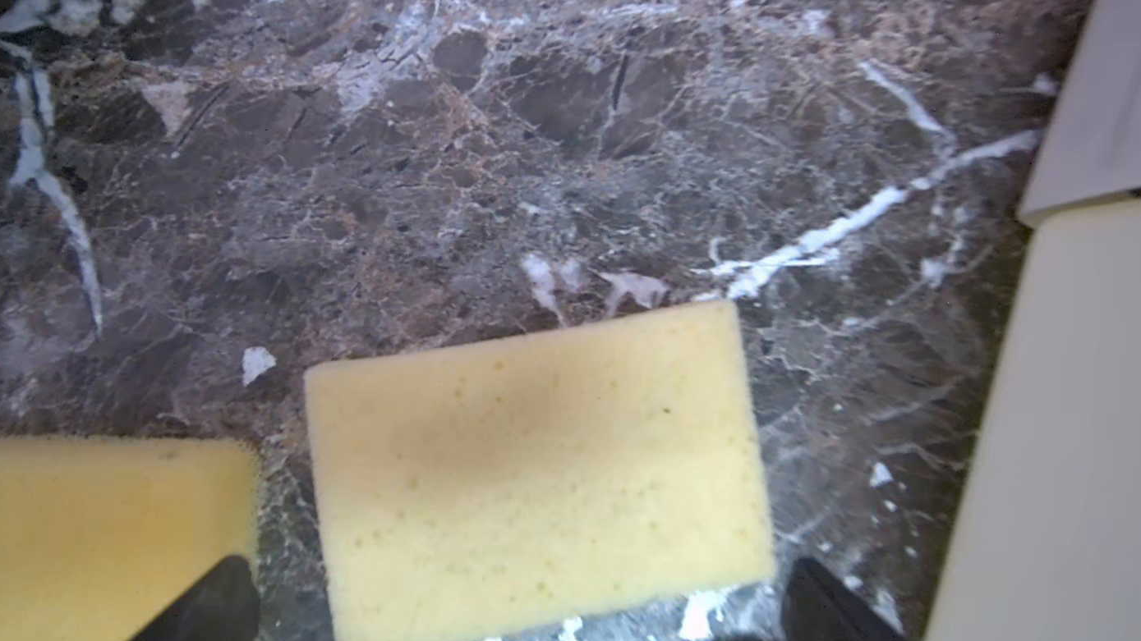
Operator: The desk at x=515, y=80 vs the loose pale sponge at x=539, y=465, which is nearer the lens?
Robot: the loose pale sponge
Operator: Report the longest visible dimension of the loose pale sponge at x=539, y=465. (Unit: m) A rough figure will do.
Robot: 0.11 meters
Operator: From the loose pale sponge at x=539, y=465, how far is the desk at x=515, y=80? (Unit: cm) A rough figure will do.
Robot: 10 centimeters
